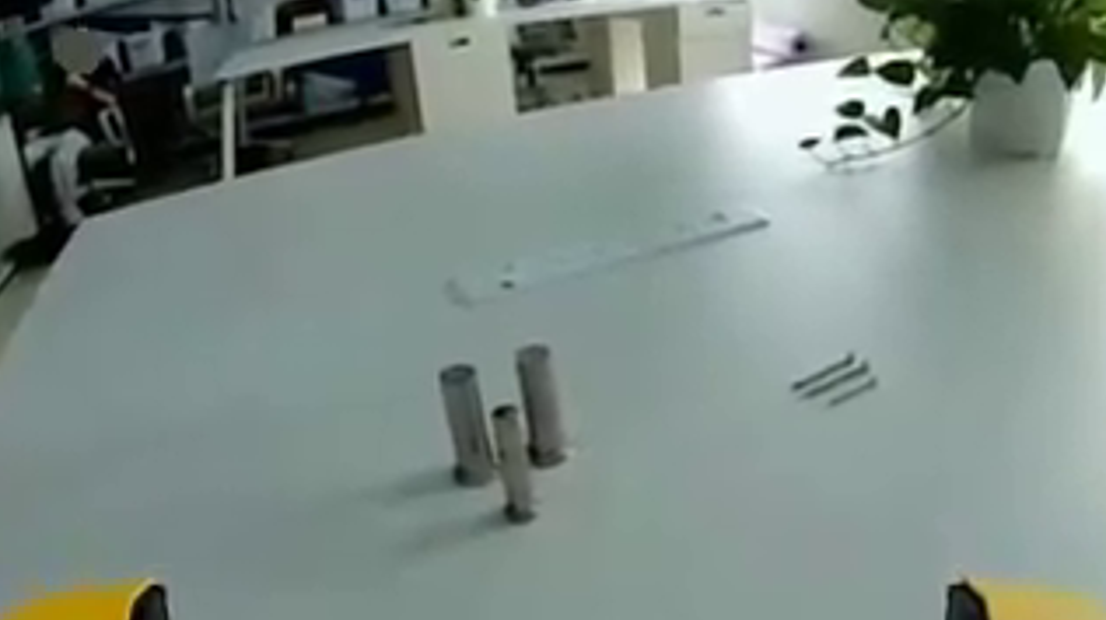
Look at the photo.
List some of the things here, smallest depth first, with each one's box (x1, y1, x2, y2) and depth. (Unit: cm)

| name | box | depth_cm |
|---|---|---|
| metal cylinder | [494, 406, 536, 522] | 33.5 |
| metal cylinder | [441, 364, 497, 487] | 36.5 |
| metal cylinder | [518, 343, 567, 469] | 38.6 |

